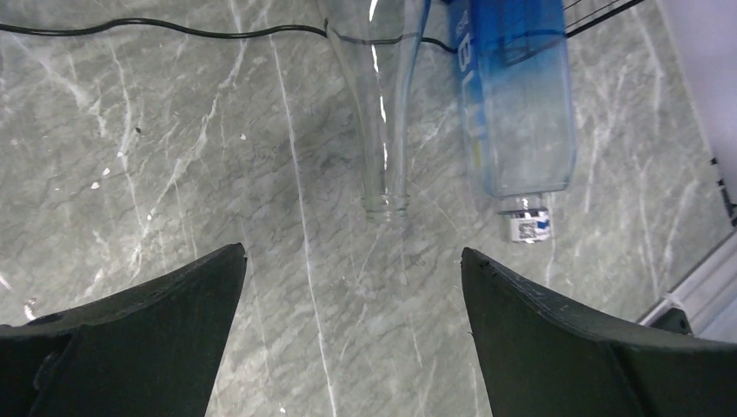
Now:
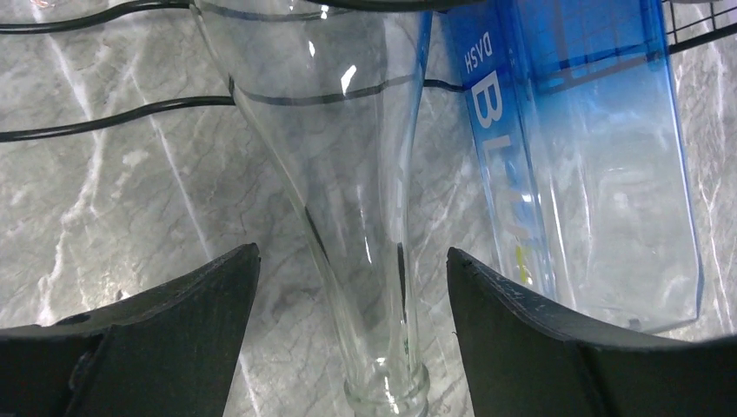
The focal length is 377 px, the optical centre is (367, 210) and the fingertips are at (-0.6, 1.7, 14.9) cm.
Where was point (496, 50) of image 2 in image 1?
[469, 22]
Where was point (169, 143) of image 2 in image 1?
[278, 56]
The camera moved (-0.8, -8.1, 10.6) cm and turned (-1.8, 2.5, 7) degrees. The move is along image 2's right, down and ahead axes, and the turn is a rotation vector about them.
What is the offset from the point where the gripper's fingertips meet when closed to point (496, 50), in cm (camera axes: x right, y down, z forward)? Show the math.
In image 1: (469, 22)
Lens distortion: small
Corrected for the turn = (469, 22) rotated by (1.8, -2.5, -7) degrees = (429, -1)
Shift in x = 429 - 496 = -67 px
Pixels from centre = 429 - 367 = 62 px
Depth = (focal length * move right - pixels from centre * move ahead) / shift = (377 * (-0.8) - 62 * 10.6) / (-67) = (-301.6 - 657.2) / (-67) = -958.8 / (-67) = 14.3 cm
Right of the camera = (x - centre x) * depth / focal length = (496 - 367) * 14.3 / 377 = 4.9 cm
Down from the camera = (y - centre y) * depth / focal length = (50 - 210) * 14.3 / 377 = -6.1 cm
Offset = (right, down, depth) - fingertips = (4.9, -6.1, 14.3) - (-0.6, 1.7, 14.9) = (5.5, -7.8, -0.6) cm
If I closed now, would that point be between the fingertips? no
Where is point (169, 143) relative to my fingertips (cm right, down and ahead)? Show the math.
In image 1: (278, 56)
Lens distortion: small
Corrected for the turn = (278, 56) rotated by (1.8, -2.5, -7) degrees = (240, 53)
Shift in y = 53 - 143 = -90 px
Pixels from centre = 53 - 210 = -157 px
Depth = (focal length * move down - pixels from centre * move ahead) / shift = (377 * (-8.1) - (-157) * 10.6) / (-90) = (-3053.7 - (-1664.2)) / (-90) = -1389.5 / (-90) = 15.4 cm
Right of the camera = (x - centre x) * depth / focal length = (169 - 367) * 15.4 / 377 = -8.1 cm
Down from the camera = (y - centre y) * depth / focal length = (143 - 210) * 15.4 / 377 = -2.7 cm
Offset = (right, down, depth) - fingertips = (-8.1, -2.7, 15.4) - (-0.6, 1.7, 14.9) = (-7.5, -4.4, 0.5) cm
If I closed now, would that point be between the fingertips? no
